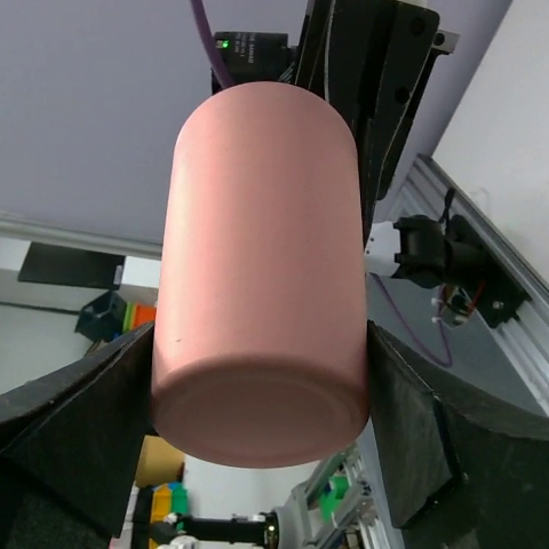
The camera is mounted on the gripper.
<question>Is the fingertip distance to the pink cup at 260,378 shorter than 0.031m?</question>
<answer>No.</answer>
